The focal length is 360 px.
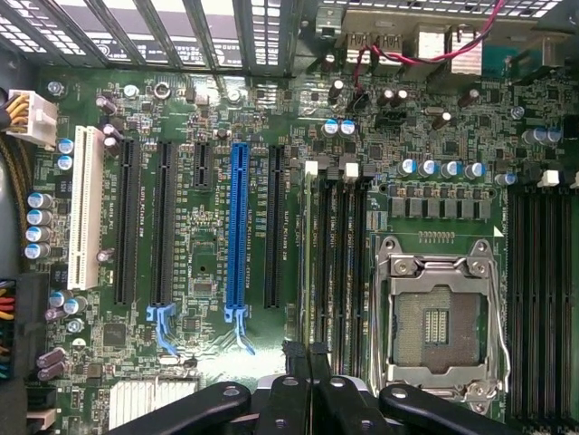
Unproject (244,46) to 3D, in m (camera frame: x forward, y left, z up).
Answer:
(0.177, 0.022, 0.087)

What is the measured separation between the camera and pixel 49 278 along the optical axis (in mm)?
193

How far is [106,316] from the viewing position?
0.648 feet

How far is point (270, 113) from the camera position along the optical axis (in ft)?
0.680

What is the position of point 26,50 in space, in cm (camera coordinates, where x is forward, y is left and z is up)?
(18.5, 13.7, 9.0)

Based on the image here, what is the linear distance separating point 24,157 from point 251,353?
6.46 inches

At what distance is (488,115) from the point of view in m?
0.215

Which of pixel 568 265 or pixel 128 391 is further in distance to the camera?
pixel 568 265

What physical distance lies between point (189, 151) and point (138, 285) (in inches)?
3.18

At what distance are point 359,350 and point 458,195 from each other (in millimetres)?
108

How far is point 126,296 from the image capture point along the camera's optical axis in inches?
7.58

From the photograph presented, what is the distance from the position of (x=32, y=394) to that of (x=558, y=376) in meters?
0.298

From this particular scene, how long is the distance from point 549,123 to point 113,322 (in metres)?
0.285

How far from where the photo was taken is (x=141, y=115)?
0.665 ft

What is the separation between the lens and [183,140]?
204 mm

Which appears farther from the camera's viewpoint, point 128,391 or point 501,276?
point 501,276

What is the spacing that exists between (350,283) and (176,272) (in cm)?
9.9

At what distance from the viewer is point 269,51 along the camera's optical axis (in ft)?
0.590

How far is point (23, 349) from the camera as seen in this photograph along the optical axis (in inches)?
6.93

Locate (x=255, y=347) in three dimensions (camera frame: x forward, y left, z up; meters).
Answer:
(0.201, 0.019, -0.071)
